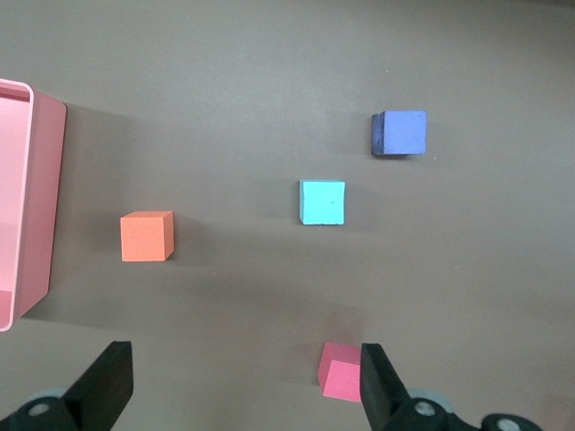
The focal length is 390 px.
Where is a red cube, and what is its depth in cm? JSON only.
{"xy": [340, 374], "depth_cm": 56.8}
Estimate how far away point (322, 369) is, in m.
0.60
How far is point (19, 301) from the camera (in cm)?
51.3
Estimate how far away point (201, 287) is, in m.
0.61
